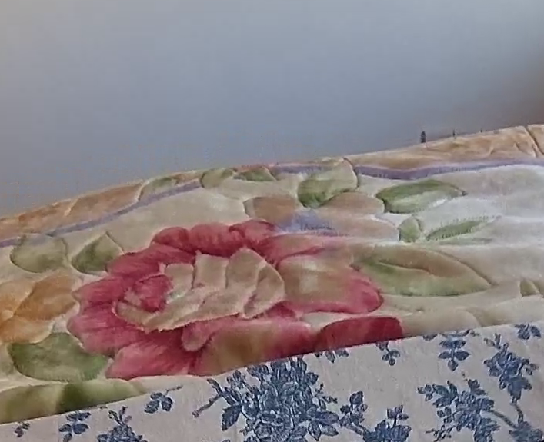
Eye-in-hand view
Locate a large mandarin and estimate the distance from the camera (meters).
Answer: not in the image
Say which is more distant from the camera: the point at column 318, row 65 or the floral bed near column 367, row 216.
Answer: the point at column 318, row 65
